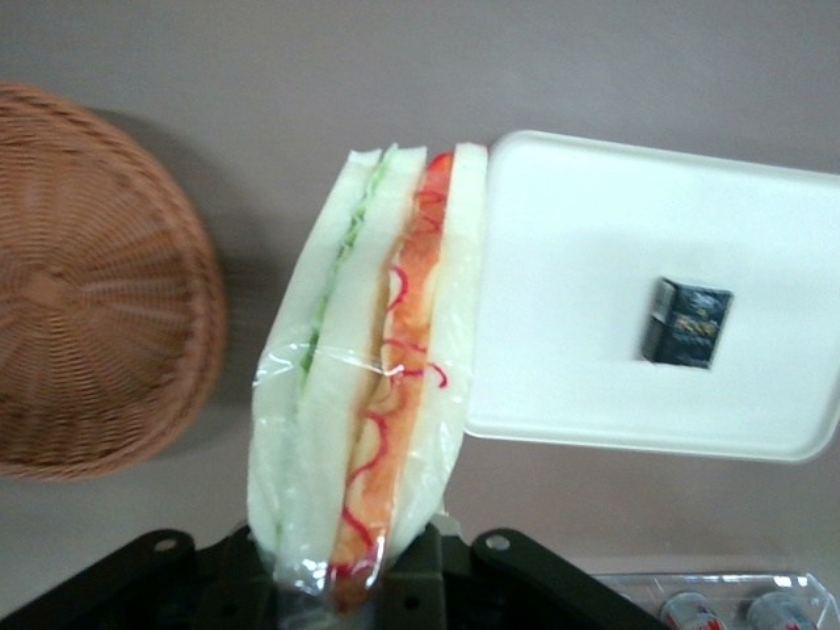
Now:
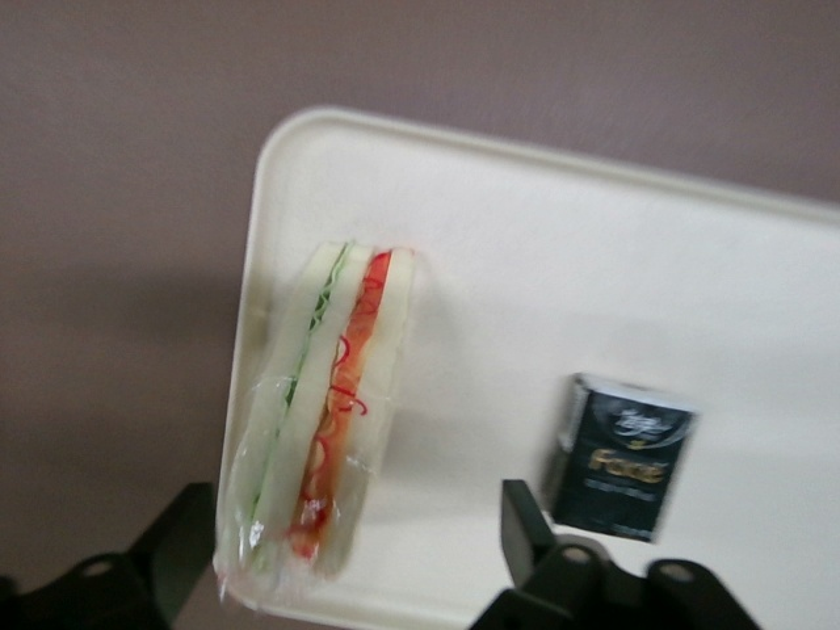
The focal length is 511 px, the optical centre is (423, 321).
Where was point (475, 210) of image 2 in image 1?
[607, 182]
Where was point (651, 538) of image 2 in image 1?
[708, 365]
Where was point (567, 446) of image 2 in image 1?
[660, 318]
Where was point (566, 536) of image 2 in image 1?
[657, 372]
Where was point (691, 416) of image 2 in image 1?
[730, 294]
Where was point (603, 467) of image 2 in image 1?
[683, 326]
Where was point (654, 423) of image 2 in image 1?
[711, 299]
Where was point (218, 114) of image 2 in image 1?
[454, 132]
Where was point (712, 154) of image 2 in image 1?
[742, 140]
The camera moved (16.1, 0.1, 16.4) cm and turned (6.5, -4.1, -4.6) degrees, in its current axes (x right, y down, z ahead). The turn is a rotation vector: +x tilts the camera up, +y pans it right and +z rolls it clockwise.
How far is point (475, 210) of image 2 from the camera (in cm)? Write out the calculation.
Match in image 1: (607, 182)
Lens distortion: small
Corrected for the turn = (607, 182) rotated by (-6.5, 4.1, 4.6) degrees = (653, 256)
Parallax in x = 653 - 475 = 178 px
Pixels from centre = 653 - 423 = 230 px
Depth = (focal length * move right - pixels from centre * move ahead) / parallax = (511 * 16.1 - 230 * 16.4) / 178 = (8227.1 - 3772) / 178 = 4455.1 / 178 = 25.0 cm
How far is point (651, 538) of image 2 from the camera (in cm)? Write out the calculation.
Match in image 1: (708, 365)
Lens distortion: small
Corrected for the turn = (708, 365) rotated by (-6.5, 4.1, 4.6) degrees = (757, 453)
Parallax in x = 757 - 651 = 106 px
Pixels from centre = 757 - 423 = 334 px
Depth = (focal length * move right - pixels from centre * move ahead) / parallax = (511 * 16.1 - 334 * 16.4) / 106 = (8227.1 - 5477.6) / 106 = 2749.5 / 106 = 25.9 cm
